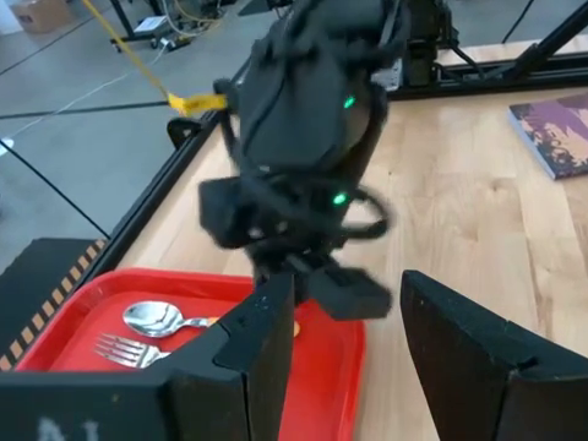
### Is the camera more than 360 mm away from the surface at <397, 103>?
Yes.

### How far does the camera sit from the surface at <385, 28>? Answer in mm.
262 mm.

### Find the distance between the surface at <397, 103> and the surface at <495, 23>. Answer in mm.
2925 mm.

